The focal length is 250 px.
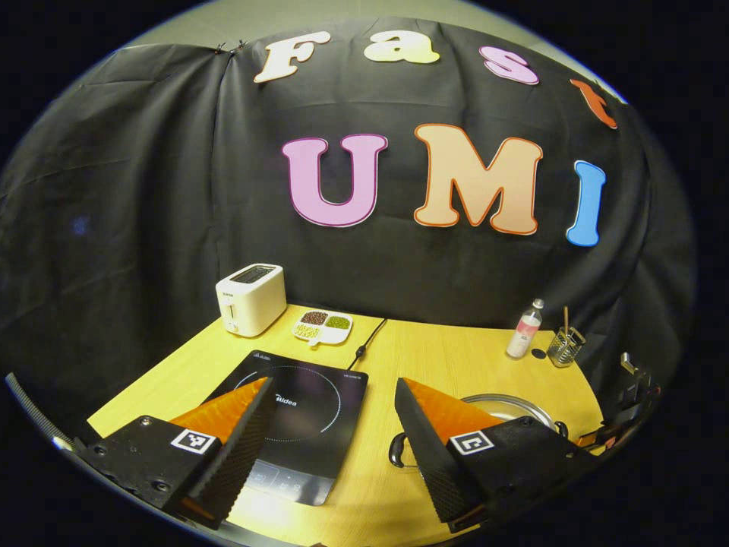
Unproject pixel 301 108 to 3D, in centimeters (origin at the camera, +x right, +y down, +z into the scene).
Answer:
(-16.4, -55.6, 53.9)

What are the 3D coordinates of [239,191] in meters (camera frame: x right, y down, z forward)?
(-0.393, -0.307, 0.663)

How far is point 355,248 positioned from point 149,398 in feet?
2.215

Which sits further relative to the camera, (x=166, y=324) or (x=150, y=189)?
(x=166, y=324)

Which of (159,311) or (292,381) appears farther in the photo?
(159,311)

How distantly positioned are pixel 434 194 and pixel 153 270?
0.858 metres

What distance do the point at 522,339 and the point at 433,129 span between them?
0.633 metres

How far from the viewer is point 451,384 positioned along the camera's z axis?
0.461m

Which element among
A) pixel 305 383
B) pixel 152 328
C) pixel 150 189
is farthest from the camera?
pixel 152 328

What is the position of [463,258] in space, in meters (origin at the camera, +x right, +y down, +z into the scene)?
(0.264, -0.045, 0.607)

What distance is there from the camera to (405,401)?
0.128m

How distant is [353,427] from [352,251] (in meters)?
0.497

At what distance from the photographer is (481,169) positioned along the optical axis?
1.654ft

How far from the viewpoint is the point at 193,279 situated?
68.0cm

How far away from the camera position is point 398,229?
0.618m

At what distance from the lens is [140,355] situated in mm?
477

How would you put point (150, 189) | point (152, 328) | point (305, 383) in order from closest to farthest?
point (305, 383) → point (150, 189) → point (152, 328)

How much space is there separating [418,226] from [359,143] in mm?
290

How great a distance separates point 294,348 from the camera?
0.558 m

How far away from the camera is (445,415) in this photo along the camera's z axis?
0.324 feet

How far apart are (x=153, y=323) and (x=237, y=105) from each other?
2.945 feet

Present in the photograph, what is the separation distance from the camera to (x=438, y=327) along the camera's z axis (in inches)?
27.21

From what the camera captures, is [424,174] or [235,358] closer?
[235,358]
